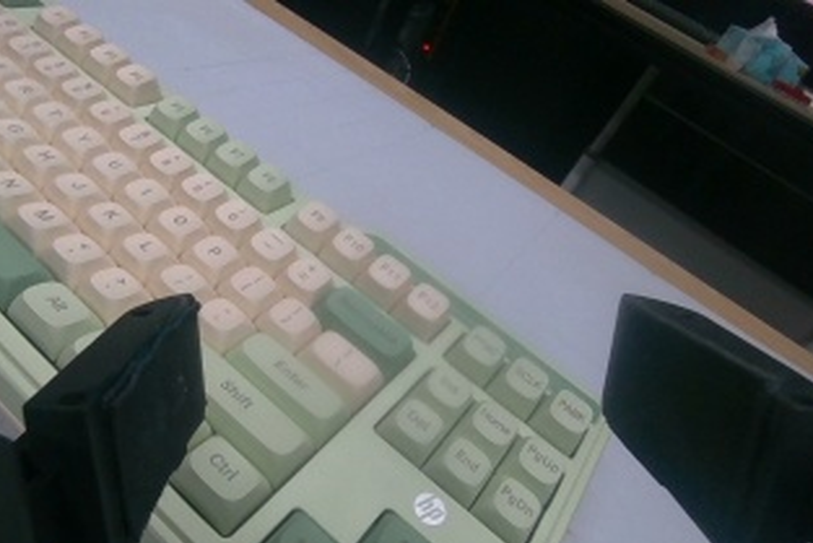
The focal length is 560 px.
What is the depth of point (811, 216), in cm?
132.1
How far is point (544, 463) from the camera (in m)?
0.180
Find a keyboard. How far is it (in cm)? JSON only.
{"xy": [50, 198], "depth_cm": 19.7}
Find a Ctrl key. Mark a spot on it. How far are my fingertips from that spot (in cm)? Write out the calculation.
Where the fingertips would meet: at (400, 330), depth ≈ 11.0 cm
Ctrl key: at (216, 479), depth ≈ 14.3 cm
Forward = object depth - fingertip depth = 14.3 - 11.0 = 3.3 cm
Right of the fingertips ≈ -4.4 cm
Down from the fingertips ≈ 3.9 cm
Straight-line distance = sqrt(forward^2 + right^2 + down^2) = sqrt(3.3^2 + (-4.4)^2 + 3.9^2) = 6.7 cm
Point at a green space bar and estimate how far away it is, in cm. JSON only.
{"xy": [3, 268], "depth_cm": 16.5}
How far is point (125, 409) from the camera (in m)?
0.069
